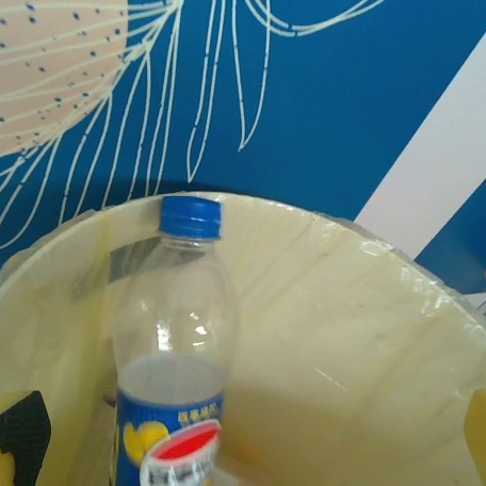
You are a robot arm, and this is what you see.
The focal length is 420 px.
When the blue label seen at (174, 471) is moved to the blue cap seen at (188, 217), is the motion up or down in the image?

up

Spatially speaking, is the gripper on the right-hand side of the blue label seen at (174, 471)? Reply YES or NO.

YES

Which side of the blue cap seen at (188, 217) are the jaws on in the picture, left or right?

right

